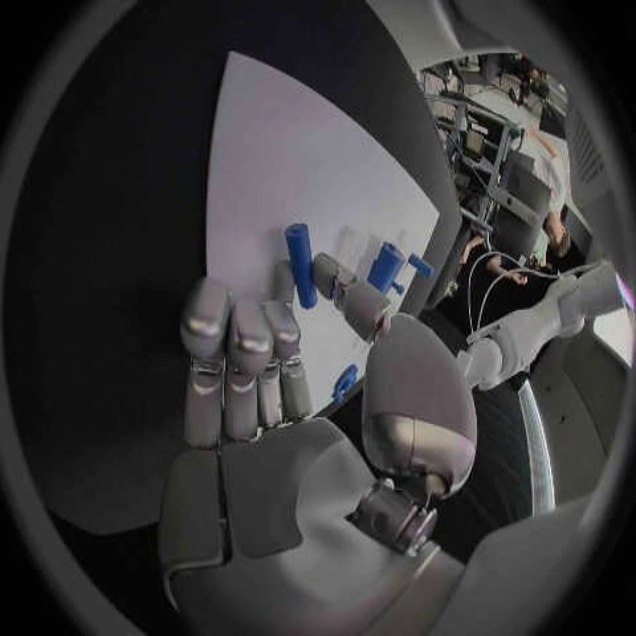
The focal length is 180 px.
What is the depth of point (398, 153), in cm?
13.6
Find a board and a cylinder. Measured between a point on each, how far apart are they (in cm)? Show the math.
Board: at (280, 147), depth: about 7.9 cm
Cylinder: at (302, 264), depth: about 11.3 cm
Difference in the image plane: about 4.8 cm
Depth difference = 11.3 - 7.9 = 3.4 cm
Straight-line distance = sqrt(difference in the image plane^2 + depth difference^2) = sqrt(4.8^2 + 3.4^2) = 5.9 cm
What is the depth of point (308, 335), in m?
0.189
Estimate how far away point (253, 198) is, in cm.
8.6
